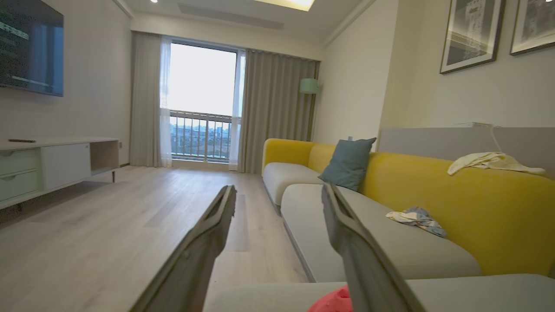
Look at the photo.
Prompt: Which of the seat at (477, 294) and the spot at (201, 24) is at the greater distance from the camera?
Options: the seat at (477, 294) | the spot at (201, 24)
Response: the spot at (201, 24)

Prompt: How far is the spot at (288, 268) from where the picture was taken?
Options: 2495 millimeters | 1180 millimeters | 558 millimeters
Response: 1180 millimeters

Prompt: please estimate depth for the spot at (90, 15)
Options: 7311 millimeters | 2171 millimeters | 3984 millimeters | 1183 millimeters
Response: 2171 millimeters

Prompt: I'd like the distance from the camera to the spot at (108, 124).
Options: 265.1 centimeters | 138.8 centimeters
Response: 265.1 centimeters

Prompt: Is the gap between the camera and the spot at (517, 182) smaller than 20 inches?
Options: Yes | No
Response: No

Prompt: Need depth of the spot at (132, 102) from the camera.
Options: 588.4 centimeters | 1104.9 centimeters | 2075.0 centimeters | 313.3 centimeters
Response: 313.3 centimeters

